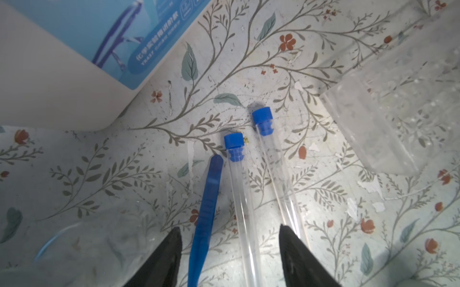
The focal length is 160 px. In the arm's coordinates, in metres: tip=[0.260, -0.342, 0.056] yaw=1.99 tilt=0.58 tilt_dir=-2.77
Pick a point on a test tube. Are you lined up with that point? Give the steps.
Test tube: at (233, 140)
Going straight down, the gripper lands at: (227, 214)
Gap right in the picture ≈ 0.006 m
Gap up in the picture ≈ 0.057 m
Picture right, in the arm's axes = (cos(yaw), sin(yaw)) = (cos(1.99), sin(1.99)) = (-0.407, 0.913)
Picture up, in the arm's axes = (-sin(yaw), cos(yaw)) = (-0.913, -0.407)
Move = gap right × picture right + gap up × picture up = 0.006 × (-0.407, 0.913) + 0.057 × (-0.913, -0.407) = (-0.054, -0.018) m
New position = tip + move = (0.260, -0.342) + (-0.054, -0.018) = (0.206, -0.360) m
Length of the move = √((-0.054)² + (-0.018)²) = 0.057 m
Lined up (within 0.02 m)? 0.057 ≥ 0.02, so no
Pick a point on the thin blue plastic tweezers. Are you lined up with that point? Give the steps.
Thin blue plastic tweezers: at (203, 230)
Going straight down, the gripper lands at: (227, 214)
Gap right in the picture ≈ -0.018 m
Gap up in the picture ≈ -0.005 m
Picture right, in the arm's axes = (cos(yaw), sin(yaw)) = (cos(1.99), sin(1.99)) = (-0.407, 0.913)
Picture up, in the arm's axes = (-sin(yaw), cos(yaw)) = (-0.913, -0.407)
Move = gap right × picture right + gap up × picture up = -0.018 × (-0.407, 0.913) + (-0.005) × (-0.913, -0.407) = (0.012, -0.014) m
New position = tip + move = (0.260, -0.342) + (0.012, -0.014) = (0.272, -0.356) m
Length of the move = √(0.012² + (-0.014)²) = 0.018 m
Lined up (within 0.02 m)? 0.018 < 0.02, so yes
